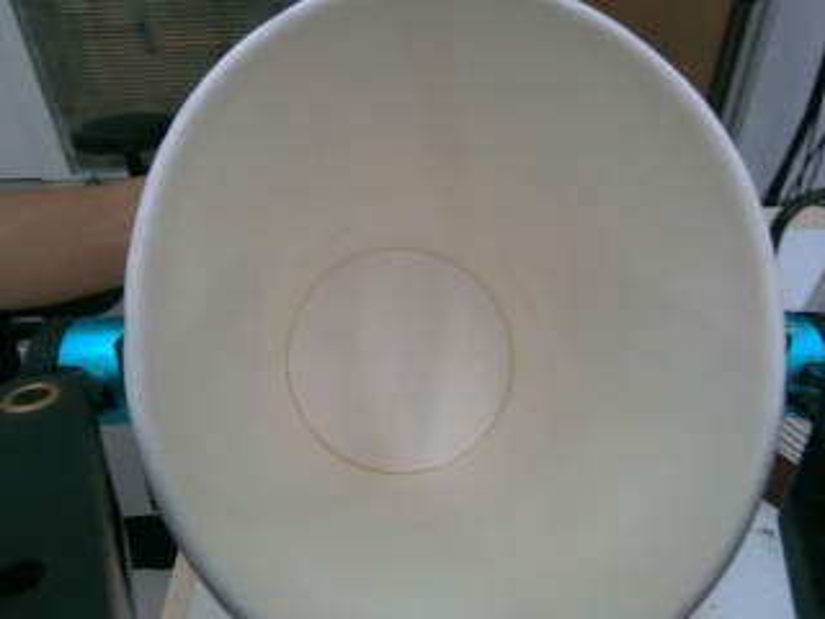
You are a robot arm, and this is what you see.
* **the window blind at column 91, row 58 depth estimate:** 217.9 cm
